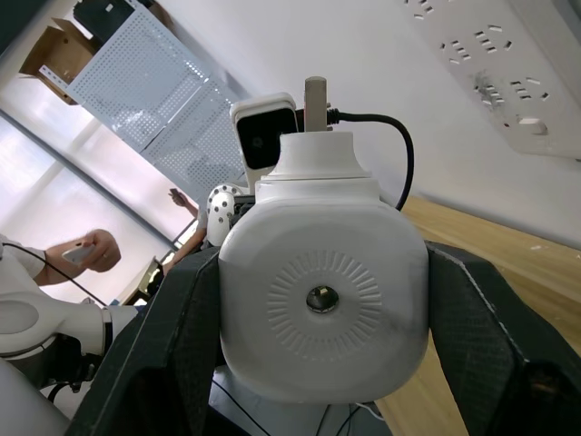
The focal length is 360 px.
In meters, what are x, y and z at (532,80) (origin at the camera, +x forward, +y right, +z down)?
(0.211, 0.146, -0.082)

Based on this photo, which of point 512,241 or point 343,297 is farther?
point 512,241

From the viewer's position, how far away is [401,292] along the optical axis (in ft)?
0.298

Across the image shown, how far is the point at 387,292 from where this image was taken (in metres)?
0.091

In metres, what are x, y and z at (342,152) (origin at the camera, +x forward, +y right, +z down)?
(0.102, 0.015, -0.018)

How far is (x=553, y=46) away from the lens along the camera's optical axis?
18.2 cm

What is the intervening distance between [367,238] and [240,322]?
0.040 meters

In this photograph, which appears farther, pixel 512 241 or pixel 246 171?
pixel 512 241

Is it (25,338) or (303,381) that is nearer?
(303,381)

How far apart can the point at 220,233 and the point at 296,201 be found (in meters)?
0.256

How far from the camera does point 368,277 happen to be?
0.091 meters

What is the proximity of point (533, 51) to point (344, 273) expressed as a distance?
0.190 metres

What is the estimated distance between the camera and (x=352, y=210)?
9.1 cm

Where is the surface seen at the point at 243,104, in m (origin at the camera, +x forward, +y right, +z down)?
(0.244, -0.032, -0.077)

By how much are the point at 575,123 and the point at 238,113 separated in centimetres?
20.8

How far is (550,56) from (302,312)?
0.655 ft

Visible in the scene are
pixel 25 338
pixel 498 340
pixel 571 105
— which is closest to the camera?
pixel 498 340

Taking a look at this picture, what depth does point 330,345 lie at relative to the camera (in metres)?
0.095

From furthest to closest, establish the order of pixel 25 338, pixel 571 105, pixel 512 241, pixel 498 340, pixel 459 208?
pixel 459 208 → pixel 512 241 → pixel 25 338 → pixel 571 105 → pixel 498 340

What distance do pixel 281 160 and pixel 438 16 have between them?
0.653 ft

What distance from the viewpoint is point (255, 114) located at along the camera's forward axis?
234 millimetres

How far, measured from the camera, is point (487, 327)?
6.4 cm

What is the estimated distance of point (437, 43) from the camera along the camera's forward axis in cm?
25.5
